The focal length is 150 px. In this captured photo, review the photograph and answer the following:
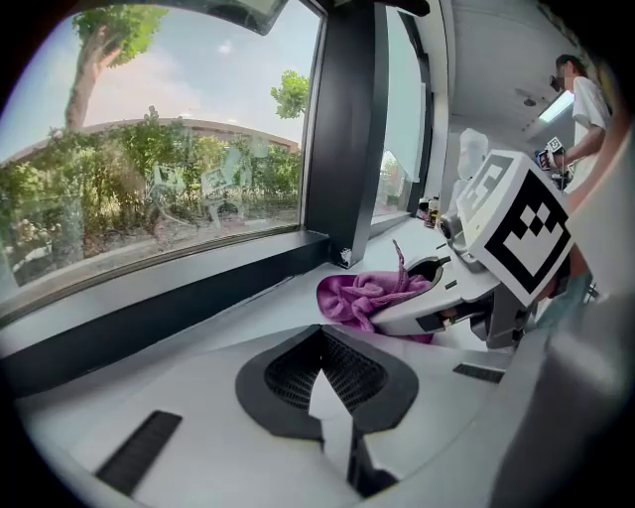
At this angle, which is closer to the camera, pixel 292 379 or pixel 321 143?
pixel 292 379

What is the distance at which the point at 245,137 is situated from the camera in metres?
0.183

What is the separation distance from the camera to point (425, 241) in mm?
573

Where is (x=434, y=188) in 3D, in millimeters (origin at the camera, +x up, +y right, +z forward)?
(1009, 1803, 1885)

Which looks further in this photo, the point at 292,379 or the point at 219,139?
the point at 219,139

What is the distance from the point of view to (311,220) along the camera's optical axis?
1.035 ft

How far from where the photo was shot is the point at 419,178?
1345mm

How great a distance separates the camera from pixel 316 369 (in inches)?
3.59

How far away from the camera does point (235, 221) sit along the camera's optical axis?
22.1 centimetres

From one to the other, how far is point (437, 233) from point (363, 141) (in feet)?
2.957

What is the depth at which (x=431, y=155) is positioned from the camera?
5.833ft

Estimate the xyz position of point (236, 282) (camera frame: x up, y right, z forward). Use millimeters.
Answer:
(-34, -93, 158)

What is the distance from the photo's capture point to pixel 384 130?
22.3cm

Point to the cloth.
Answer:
(362, 297)

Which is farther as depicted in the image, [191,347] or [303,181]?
[303,181]

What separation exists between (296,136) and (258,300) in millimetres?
295

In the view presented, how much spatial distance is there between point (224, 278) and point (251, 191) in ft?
0.497

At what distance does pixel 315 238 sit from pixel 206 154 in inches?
8.57
